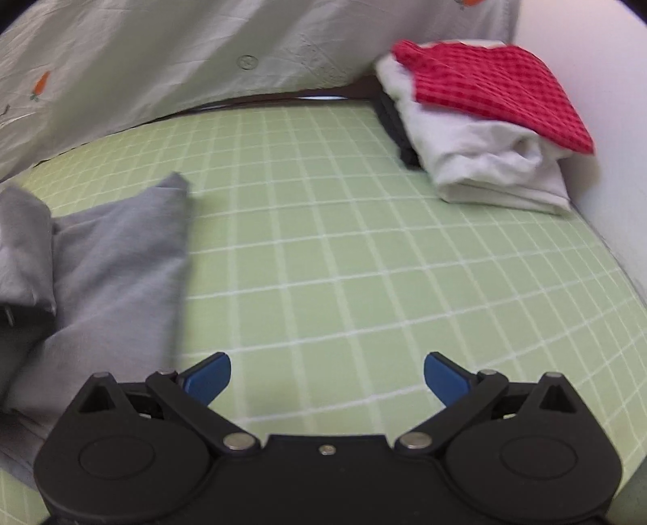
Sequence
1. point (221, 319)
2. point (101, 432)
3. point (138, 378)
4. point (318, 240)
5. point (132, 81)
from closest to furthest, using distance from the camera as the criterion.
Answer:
1. point (101, 432)
2. point (138, 378)
3. point (221, 319)
4. point (318, 240)
5. point (132, 81)

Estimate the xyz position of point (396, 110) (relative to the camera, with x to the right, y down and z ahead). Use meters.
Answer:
(0.095, -0.246, 0.380)

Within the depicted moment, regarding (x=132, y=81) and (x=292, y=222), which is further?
(x=132, y=81)

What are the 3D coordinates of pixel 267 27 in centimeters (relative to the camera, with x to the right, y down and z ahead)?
(-10.0, -39.9, 34.2)

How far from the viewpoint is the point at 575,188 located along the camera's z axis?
1.131 ft

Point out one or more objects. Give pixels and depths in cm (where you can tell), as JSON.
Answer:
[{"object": "white wall", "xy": [607, 121]}, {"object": "white garment", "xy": [485, 162], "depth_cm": 27.7}, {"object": "grey garment", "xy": [109, 267], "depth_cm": 21.0}, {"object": "pale quilt", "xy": [182, 53], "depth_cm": 35.4}]

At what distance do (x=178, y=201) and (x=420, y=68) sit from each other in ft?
1.081

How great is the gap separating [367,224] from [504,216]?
0.563 feet

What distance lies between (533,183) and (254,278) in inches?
13.44

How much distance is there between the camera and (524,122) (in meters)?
0.258

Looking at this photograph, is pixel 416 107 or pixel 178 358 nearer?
pixel 178 358

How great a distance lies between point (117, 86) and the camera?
14.11 inches

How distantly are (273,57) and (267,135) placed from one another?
15.9cm

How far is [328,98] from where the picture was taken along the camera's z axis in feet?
1.675

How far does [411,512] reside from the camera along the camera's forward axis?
0.122 feet

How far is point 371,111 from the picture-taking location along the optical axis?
0.473 meters

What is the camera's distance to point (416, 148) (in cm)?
31.3

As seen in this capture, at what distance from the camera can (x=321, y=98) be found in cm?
50.5
